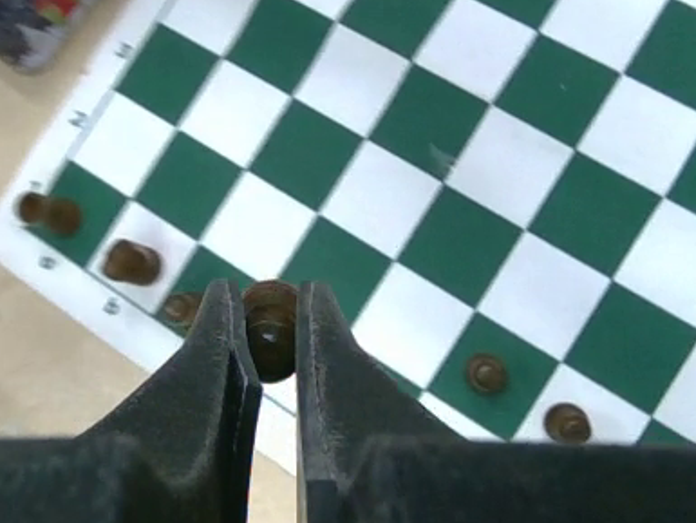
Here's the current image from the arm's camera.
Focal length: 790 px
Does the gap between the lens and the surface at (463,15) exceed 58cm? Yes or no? no
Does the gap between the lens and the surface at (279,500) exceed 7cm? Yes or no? yes
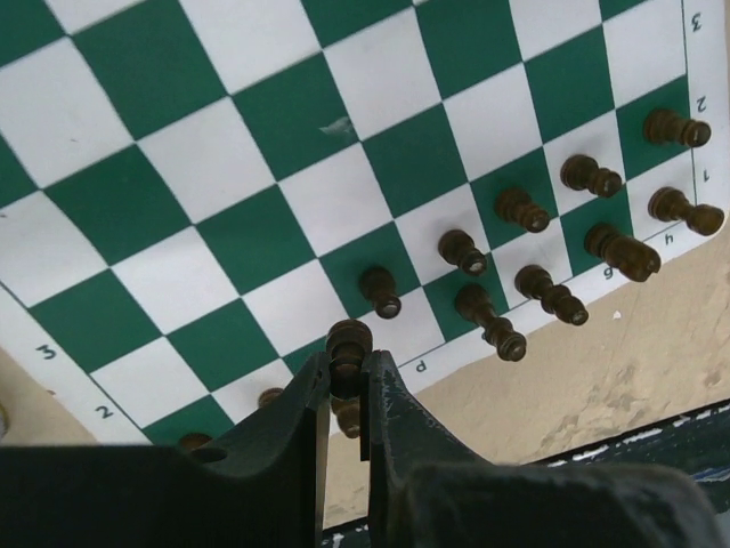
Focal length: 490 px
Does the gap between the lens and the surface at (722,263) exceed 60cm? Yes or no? no
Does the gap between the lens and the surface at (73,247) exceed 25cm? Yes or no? no
